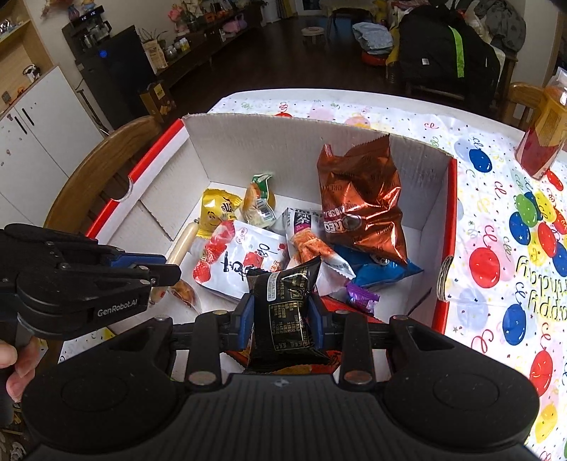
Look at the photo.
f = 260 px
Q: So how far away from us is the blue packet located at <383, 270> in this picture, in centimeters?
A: 19.5
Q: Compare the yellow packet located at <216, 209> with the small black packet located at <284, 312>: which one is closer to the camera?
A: small black packet
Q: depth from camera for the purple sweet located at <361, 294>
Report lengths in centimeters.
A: 19.7
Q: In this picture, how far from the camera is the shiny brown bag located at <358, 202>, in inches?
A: 7.0
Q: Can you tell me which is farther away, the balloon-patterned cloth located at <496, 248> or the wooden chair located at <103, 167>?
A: wooden chair
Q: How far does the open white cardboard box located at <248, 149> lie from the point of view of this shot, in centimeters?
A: 26.6
